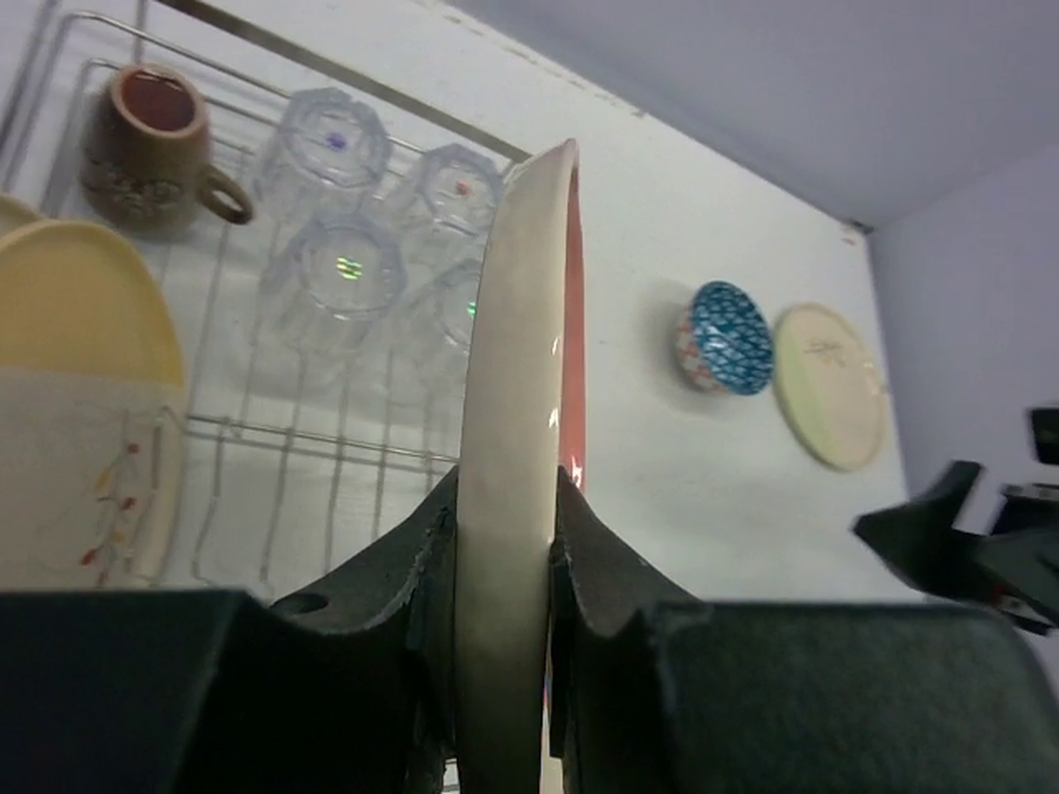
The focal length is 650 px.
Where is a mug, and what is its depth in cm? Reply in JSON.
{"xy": [154, 144], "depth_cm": 32.1}
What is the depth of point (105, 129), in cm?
32.2
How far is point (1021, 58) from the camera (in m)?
0.691
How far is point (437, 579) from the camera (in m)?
0.096
